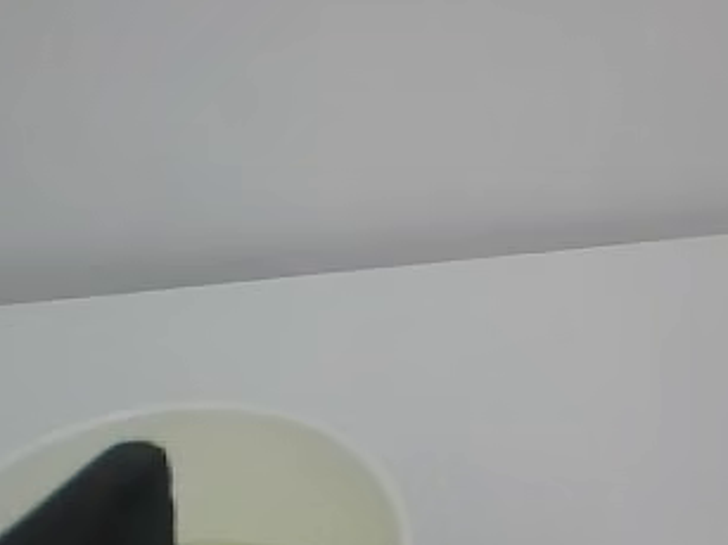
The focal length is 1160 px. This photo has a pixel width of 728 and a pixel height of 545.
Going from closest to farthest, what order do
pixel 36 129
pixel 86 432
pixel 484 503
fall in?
pixel 86 432 → pixel 484 503 → pixel 36 129

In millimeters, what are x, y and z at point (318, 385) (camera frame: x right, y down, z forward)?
(-16, 42, 437)

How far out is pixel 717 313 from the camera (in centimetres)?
47.0

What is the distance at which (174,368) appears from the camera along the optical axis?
450 mm

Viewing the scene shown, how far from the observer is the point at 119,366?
454mm

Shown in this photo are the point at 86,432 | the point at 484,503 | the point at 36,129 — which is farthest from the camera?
the point at 36,129

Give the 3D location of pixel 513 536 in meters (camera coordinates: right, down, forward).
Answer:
(0.047, 0.082, 0.365)

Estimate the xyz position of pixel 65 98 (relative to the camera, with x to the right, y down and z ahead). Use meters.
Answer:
(-0.117, -0.069, 0.471)

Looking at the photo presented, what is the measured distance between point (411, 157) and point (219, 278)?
102 mm

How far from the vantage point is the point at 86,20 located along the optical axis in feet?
1.489

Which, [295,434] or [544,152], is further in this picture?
[544,152]

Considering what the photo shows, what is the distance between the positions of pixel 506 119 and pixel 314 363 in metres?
0.140

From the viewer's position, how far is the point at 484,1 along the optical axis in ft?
1.541

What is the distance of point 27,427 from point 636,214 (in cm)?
28.3

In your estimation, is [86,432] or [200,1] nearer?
[86,432]

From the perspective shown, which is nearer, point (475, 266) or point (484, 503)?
point (484, 503)

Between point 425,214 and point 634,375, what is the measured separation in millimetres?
132

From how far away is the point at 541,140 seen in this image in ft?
1.675

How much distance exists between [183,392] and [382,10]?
16.8 cm

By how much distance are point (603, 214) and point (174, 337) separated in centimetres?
20.5

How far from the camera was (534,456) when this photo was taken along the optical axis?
1.306 ft

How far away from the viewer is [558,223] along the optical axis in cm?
53.8

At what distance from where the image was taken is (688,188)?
0.536 meters
